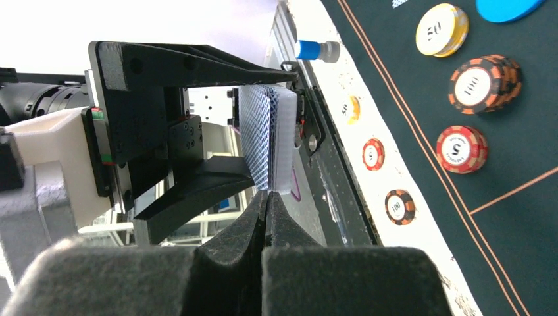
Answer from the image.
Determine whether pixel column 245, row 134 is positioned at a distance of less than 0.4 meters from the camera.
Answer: yep
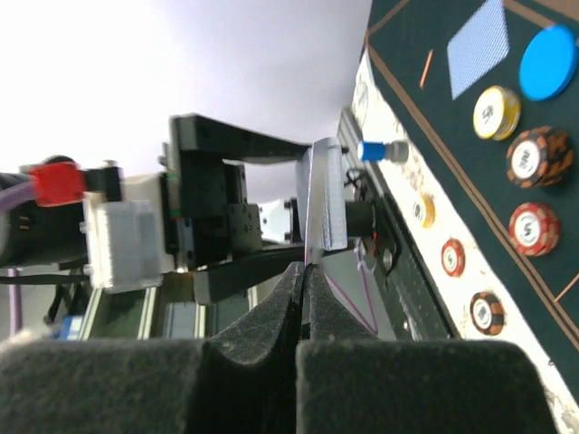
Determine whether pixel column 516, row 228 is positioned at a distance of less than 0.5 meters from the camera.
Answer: yep
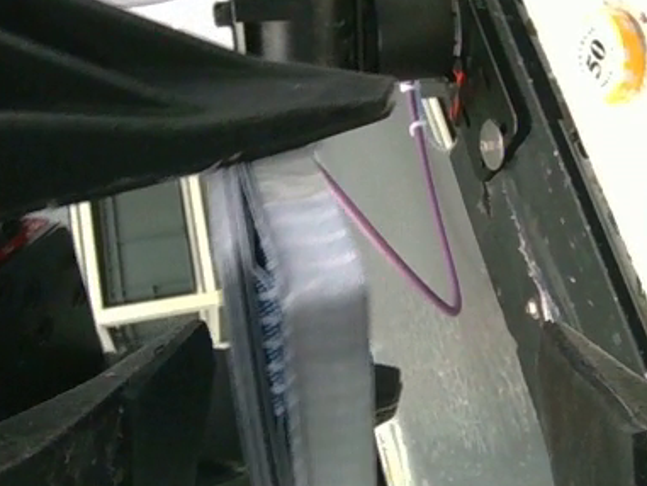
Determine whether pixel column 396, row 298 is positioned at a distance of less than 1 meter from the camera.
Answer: yep
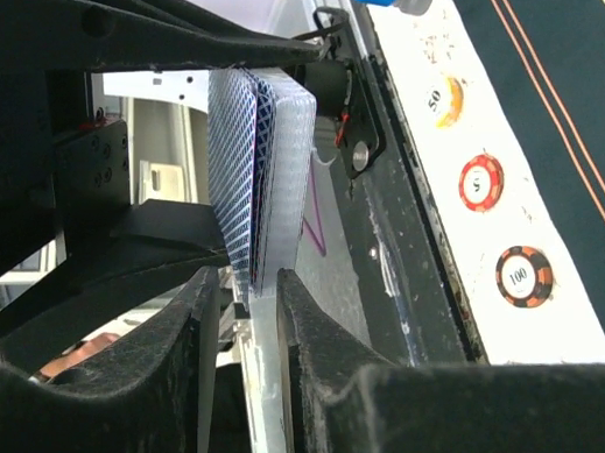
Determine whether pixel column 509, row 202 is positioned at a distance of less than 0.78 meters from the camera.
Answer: yep
